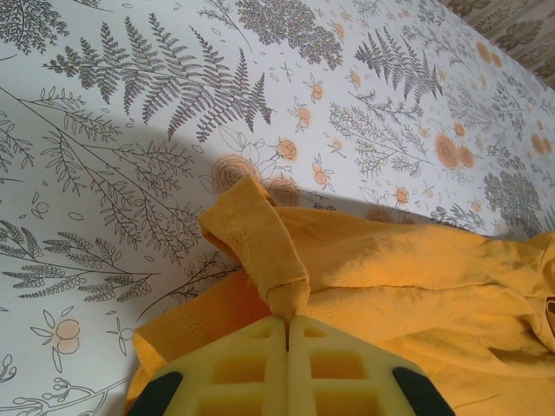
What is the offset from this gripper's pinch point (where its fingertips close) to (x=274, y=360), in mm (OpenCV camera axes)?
(-3, -4, -25)

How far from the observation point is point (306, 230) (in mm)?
243

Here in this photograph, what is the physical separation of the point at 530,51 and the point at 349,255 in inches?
27.07

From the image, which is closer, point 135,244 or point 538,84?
point 135,244

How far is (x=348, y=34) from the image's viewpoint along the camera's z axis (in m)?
0.371

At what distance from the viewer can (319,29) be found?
347 mm

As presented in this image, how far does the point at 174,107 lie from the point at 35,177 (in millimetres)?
98

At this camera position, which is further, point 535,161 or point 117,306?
point 535,161

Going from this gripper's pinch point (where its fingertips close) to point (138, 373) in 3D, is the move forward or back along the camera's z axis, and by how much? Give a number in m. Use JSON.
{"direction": "forward", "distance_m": 0.088}

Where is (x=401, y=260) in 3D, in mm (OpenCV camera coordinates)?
(86, 37, 238)

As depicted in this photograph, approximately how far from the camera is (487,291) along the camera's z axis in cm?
31.7

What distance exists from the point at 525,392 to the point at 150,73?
0.450 meters

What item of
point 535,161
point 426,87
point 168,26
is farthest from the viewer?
point 535,161

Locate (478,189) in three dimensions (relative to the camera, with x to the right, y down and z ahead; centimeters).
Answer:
(25.4, -2.5, 43.0)

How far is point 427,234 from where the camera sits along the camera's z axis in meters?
0.282

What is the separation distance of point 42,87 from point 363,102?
0.279 meters

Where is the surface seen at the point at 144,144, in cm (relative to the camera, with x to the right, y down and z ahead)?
(-9.0, -4.3, 22.3)

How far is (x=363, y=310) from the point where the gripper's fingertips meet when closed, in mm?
120

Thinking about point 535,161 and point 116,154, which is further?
point 535,161

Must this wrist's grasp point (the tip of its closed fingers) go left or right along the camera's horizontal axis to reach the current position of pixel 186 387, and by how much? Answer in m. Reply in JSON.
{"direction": "left", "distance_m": 0.018}

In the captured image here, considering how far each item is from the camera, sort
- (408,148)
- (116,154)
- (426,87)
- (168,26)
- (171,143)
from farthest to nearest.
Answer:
(426,87), (408,148), (168,26), (171,143), (116,154)

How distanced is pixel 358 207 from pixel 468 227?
175 mm

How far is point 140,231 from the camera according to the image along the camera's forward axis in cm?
20.7

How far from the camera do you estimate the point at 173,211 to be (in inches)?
8.71

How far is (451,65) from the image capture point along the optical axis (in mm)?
480

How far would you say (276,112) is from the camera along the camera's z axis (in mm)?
288

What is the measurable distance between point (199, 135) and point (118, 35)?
0.087 meters
